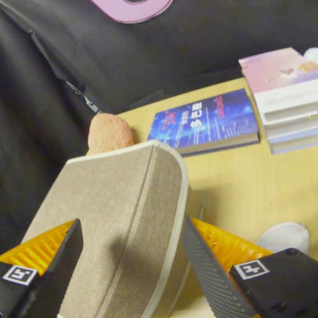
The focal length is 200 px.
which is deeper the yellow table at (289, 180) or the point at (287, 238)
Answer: the yellow table at (289, 180)
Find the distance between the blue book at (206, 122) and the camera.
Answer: 42.7 cm
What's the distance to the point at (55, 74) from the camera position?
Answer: 74.6 cm
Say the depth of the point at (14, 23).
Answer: 51.6 cm
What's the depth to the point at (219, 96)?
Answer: 47.1 cm
